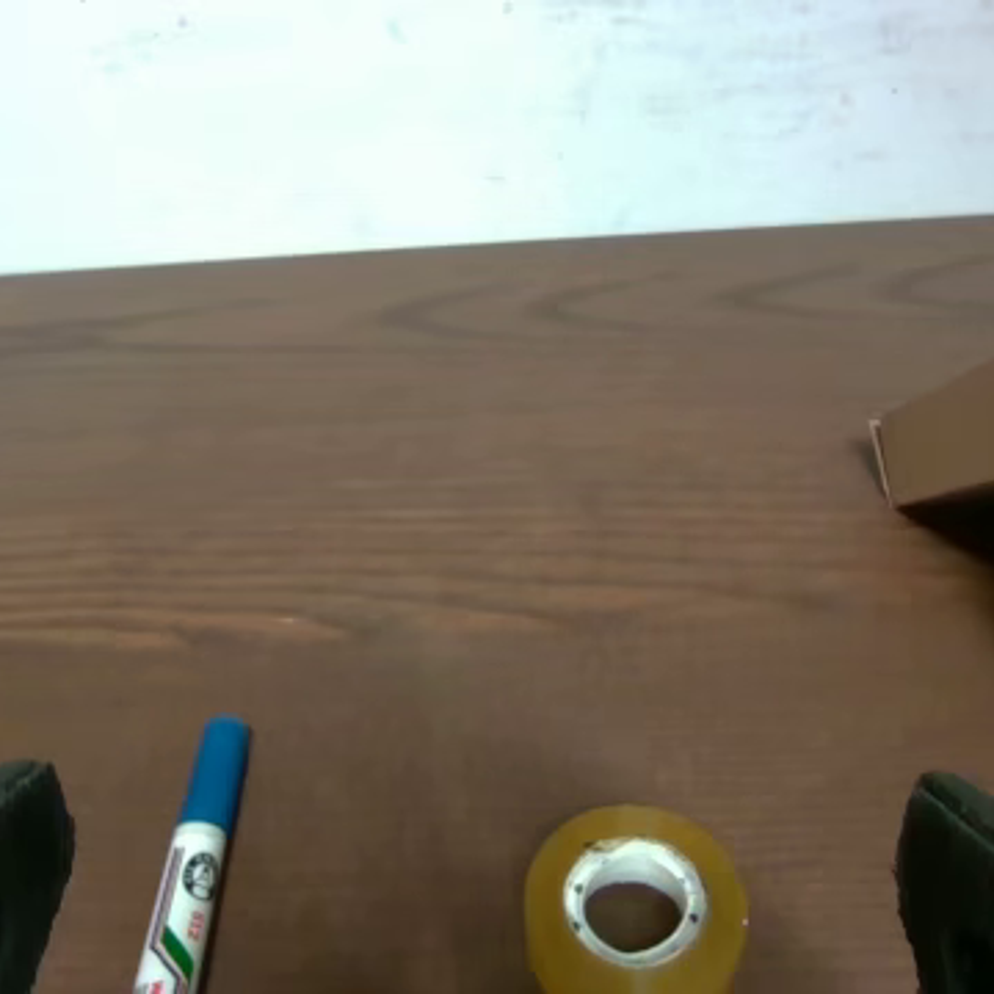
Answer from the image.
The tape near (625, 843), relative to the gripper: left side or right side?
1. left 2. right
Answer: 2. right
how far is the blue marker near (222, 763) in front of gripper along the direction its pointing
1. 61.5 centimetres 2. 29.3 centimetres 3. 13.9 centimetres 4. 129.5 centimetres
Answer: 3. 13.9 centimetres
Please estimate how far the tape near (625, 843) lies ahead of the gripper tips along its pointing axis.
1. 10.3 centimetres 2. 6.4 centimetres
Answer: 1. 10.3 centimetres
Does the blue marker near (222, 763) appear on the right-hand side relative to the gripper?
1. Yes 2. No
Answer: 2. No
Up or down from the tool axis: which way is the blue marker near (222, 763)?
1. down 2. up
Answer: 1. down
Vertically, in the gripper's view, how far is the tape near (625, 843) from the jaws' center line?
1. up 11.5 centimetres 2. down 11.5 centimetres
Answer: 2. down 11.5 centimetres
